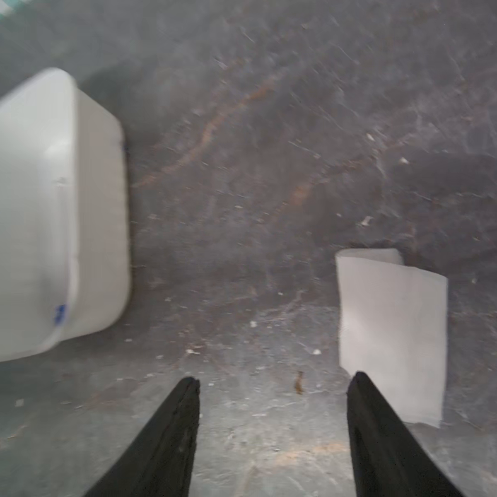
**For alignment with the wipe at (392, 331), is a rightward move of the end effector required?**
Yes

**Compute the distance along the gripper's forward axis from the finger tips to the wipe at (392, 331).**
Around 7.8 centimeters

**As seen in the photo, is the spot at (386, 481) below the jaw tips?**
Yes

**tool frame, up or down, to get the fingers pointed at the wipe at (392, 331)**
Down

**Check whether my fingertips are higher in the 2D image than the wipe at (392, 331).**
No

